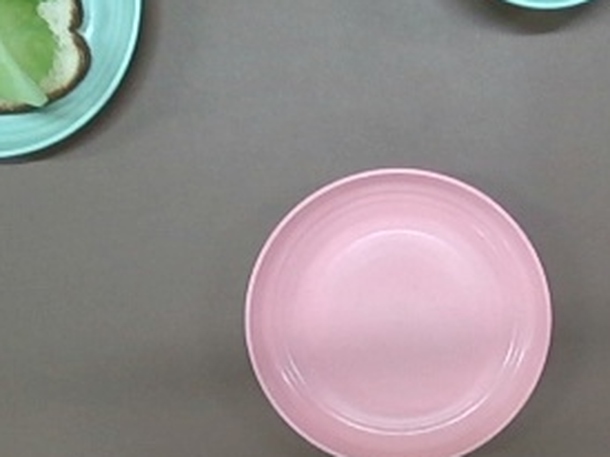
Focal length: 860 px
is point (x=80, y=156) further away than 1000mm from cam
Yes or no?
no
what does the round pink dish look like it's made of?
Glossy plastic or ceramic
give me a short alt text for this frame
Empty pink plate near teal dishes
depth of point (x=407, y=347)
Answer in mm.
573mm
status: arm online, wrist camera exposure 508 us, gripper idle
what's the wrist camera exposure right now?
508 us
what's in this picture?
An empty pink plate sits on a grey surface, with a teal plate holding bread and something green and leafy at the upper left, and the edge of another teal dish at the top right.
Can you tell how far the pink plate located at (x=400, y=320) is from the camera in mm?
573mm
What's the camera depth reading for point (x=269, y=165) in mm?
578mm
